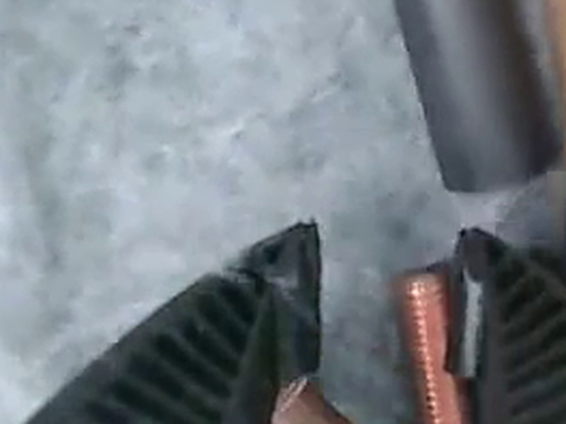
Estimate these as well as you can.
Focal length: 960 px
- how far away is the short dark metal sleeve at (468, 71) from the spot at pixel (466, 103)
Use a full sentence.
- The distance separating the spot at pixel (466, 103) and the short dark metal sleeve at (468, 71) is roughly 0.5 centimeters.
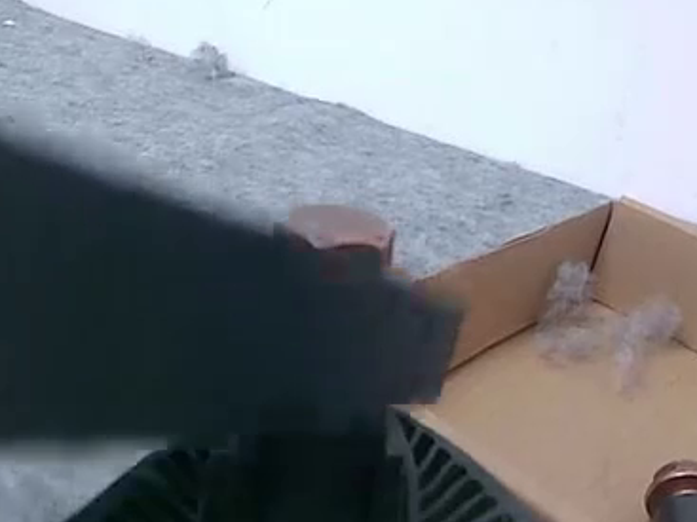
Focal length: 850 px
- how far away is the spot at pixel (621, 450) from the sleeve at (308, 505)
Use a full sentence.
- The distance separating the sleeve at (308, 505) and the spot at pixel (621, 450) is roughly 16.0 centimeters.
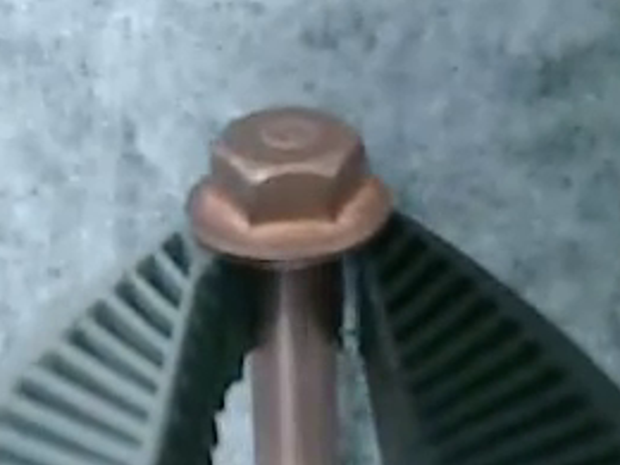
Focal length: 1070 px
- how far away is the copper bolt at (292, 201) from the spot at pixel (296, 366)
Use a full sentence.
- The distance separating the spot at pixel (296, 366) and the copper bolt at (292, 201) is roughly 2.1 centimeters.
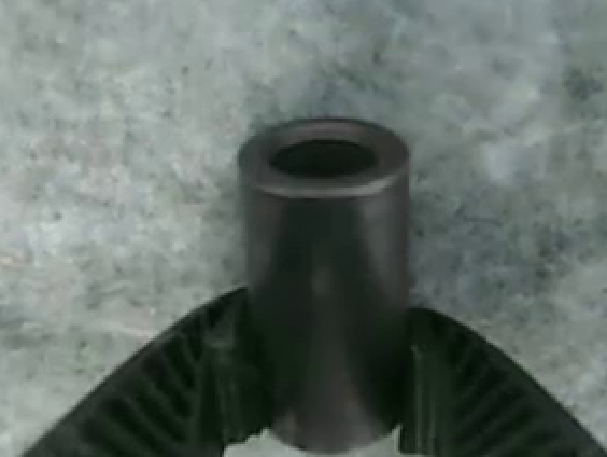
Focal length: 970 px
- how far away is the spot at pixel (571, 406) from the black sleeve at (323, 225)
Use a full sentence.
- The distance separating the black sleeve at (323, 225) and the spot at pixel (571, 406) is roughly 4.8 centimeters.
